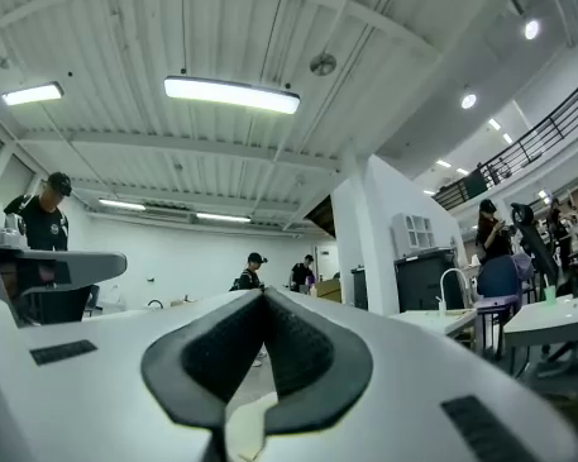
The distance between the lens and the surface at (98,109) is 1.35 m.
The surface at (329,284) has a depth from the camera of 3.31 m.
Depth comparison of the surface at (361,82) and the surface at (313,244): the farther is the surface at (313,244).
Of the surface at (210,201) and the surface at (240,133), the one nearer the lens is the surface at (240,133).
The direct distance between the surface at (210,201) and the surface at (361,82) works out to 3.33 m.
